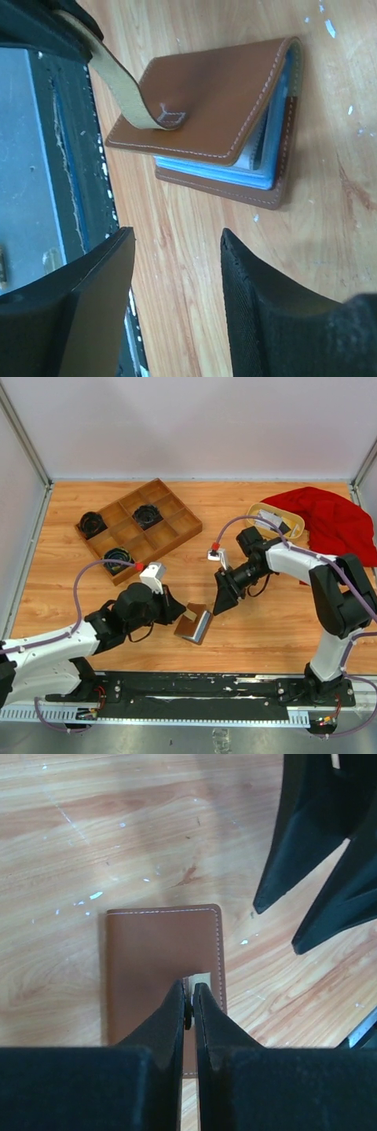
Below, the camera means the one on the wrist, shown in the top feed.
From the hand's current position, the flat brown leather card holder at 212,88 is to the right.
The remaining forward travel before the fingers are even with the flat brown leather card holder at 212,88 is 3 in.
